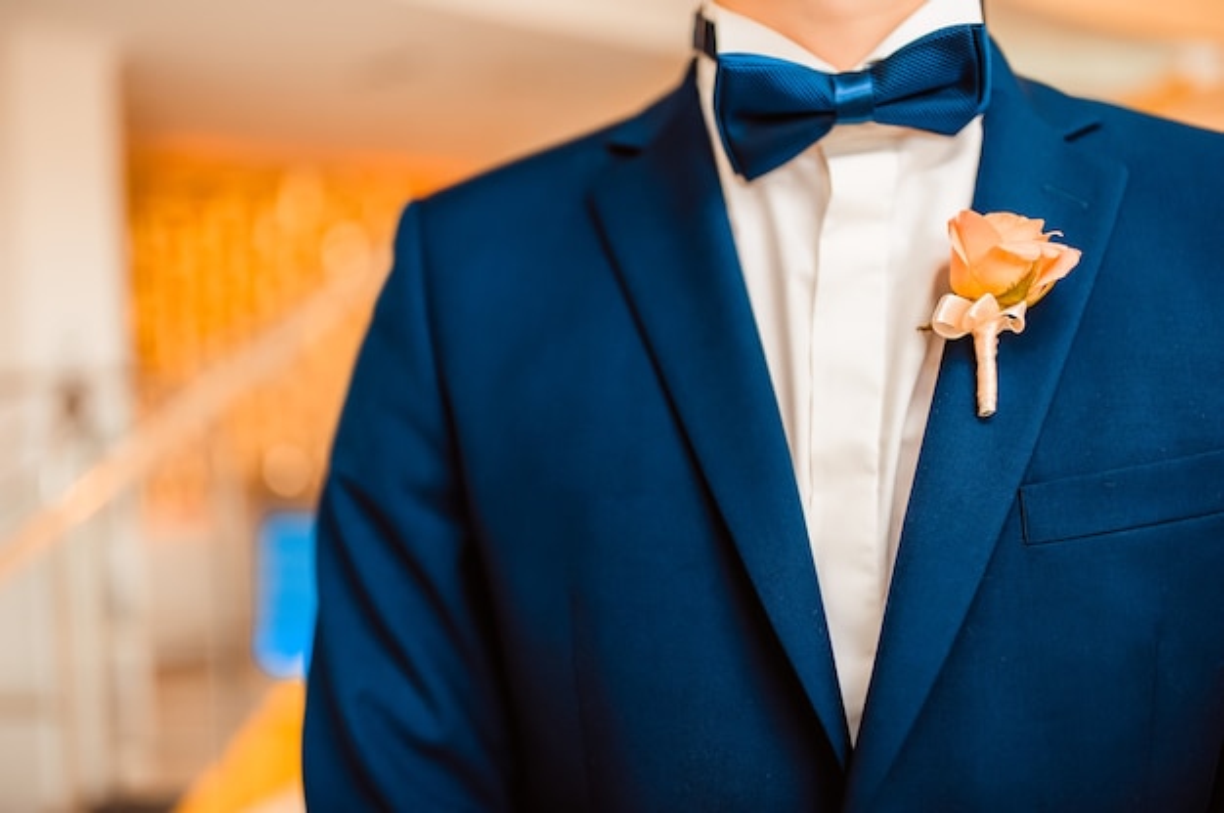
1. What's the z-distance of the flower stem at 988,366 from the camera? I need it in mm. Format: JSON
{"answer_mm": 814}
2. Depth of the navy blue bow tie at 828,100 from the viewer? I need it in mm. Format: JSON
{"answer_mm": 848}
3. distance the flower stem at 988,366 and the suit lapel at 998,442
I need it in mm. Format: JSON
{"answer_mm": 32}
